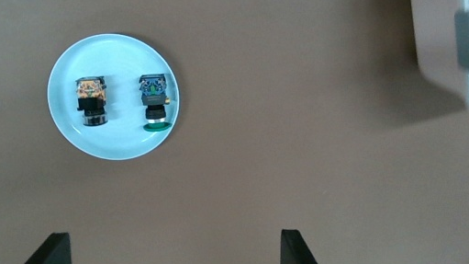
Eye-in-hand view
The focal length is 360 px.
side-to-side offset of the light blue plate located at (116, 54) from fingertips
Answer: 10.9 cm to the left
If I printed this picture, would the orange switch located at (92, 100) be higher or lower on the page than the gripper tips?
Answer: higher
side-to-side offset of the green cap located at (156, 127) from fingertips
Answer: 5.3 cm to the left
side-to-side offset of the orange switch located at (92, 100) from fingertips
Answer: 13.9 cm to the left
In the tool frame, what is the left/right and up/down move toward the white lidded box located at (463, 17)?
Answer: 28.2 cm to the right, 13.3 cm up
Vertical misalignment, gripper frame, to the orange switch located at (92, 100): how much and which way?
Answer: 3.7 cm up
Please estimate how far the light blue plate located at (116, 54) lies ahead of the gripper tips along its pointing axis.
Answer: 34.7 cm
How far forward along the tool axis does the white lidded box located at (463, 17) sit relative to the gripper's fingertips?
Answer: 21.2 cm
